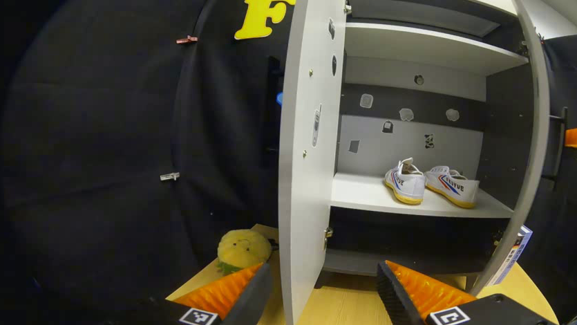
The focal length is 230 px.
Question: What's the distance to the yellow plush toy at <243, 249> from the camera position (inches)?
Answer: 24.3 in

Question: In terms of distance to the camera, which is greater: pixel <238, 289> or the shoe cabinet at <436, 36>?
Answer: The shoe cabinet at <436, 36>

Question: Let me know how far beyond pixel <500, 74> pixel <162, 70> sits along the viewing direction. I need it in inches.
Answer: 16.4 in

Question: From this vantage point, how far off is pixel <153, 245> (inches)?
Answer: 31.6 in

Question: What distance is pixel <184, 41> from the camera at (inches)?
Answer: 32.3 in

